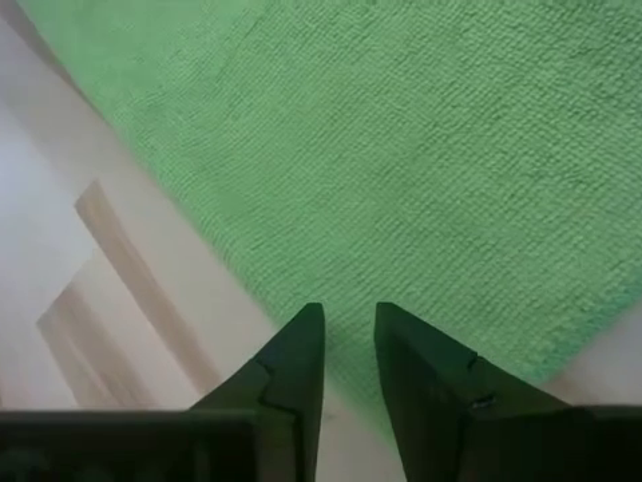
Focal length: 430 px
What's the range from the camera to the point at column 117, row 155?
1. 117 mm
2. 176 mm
2
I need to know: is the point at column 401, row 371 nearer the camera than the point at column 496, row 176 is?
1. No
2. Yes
2
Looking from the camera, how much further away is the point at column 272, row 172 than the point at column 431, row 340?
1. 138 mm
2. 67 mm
2
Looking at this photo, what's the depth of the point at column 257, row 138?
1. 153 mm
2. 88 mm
1
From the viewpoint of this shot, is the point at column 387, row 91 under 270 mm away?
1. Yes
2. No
1
